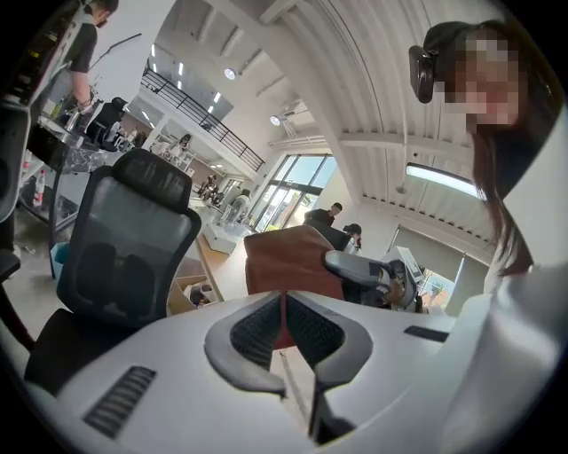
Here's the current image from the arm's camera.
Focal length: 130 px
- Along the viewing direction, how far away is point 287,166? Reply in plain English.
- Relative to the camera, point 287,166 sits at a depth of 607.4 cm.
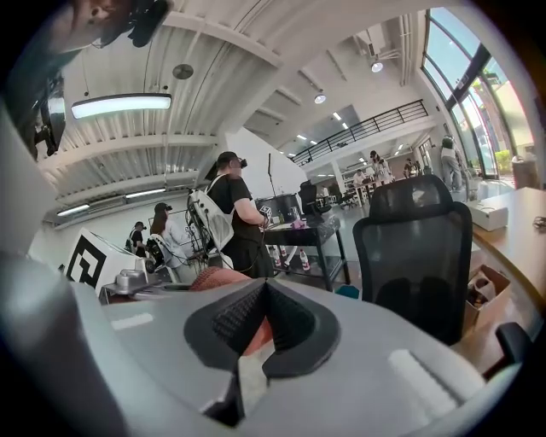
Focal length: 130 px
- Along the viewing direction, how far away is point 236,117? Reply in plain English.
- Relative to the camera, point 236,117 sits at a depth of 175.5 cm.
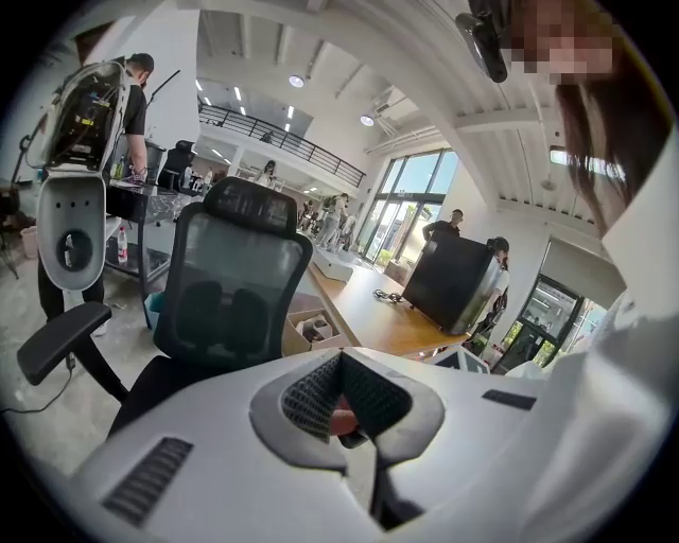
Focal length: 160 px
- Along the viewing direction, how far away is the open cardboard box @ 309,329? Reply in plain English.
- Relative to the camera, the open cardboard box @ 309,329 sits at a depth of 127.3 cm.
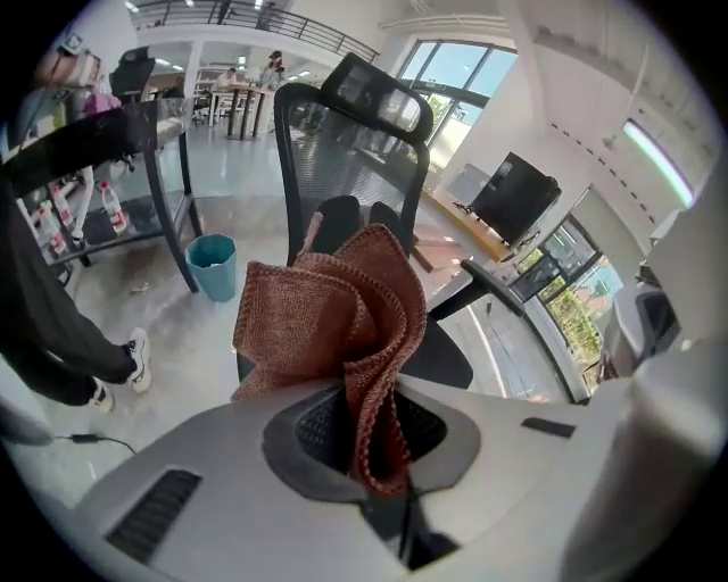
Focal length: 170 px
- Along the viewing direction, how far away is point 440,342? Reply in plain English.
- Relative to the camera, point 440,342 sits at a depth of 53.9 cm.
